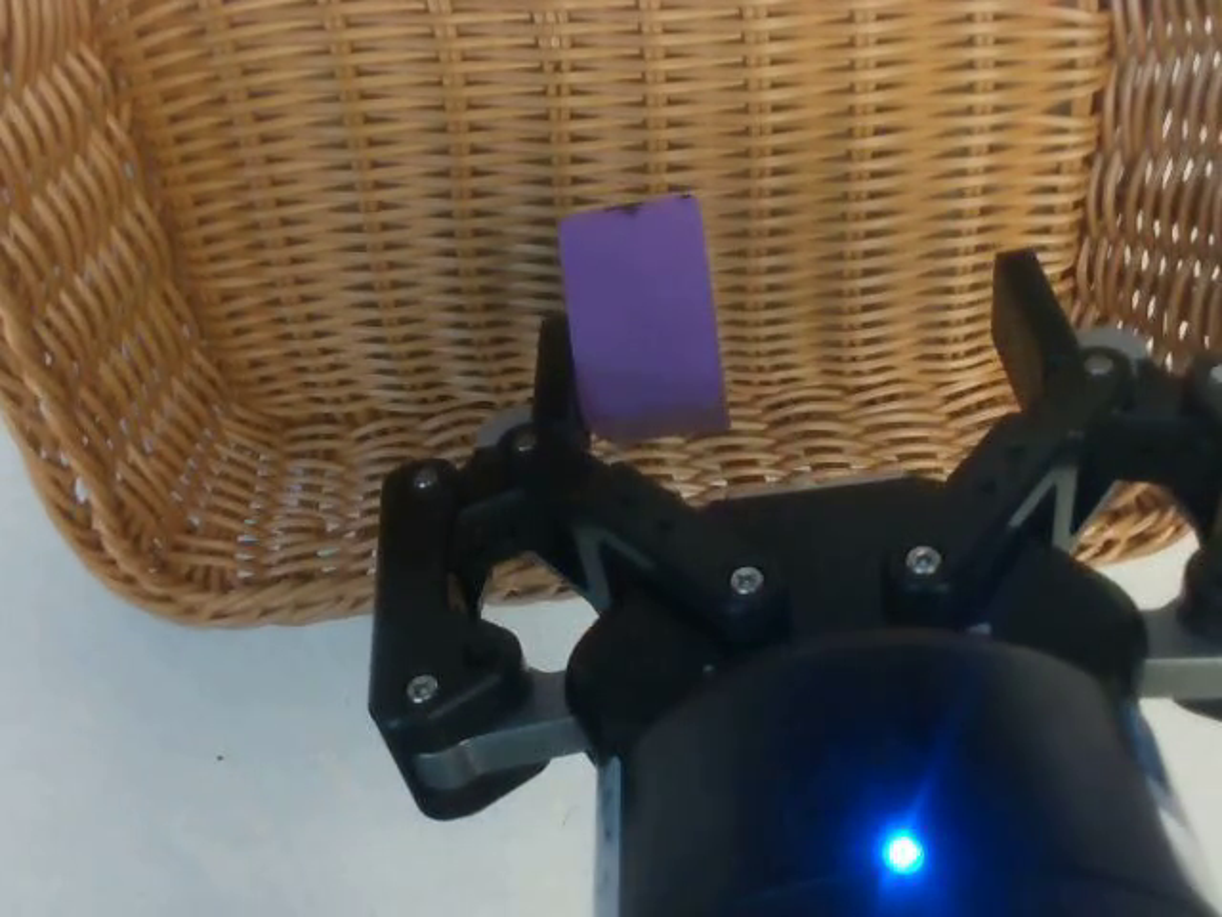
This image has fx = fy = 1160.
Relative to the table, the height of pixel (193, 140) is zero millimetres.
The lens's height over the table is two hundred eighty-four millimetres.
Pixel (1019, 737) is two hundred fourteen millimetres above the table.
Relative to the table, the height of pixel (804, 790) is two hundred eighteen millimetres.
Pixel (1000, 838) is two hundred twenty-five millimetres above the table.
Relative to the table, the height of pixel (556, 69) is zero millimetres.
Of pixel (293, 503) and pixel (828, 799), pixel (828, 799) is higher.
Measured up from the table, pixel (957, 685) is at two hundred eight millimetres.
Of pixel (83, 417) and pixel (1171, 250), pixel (83, 417) is higher.
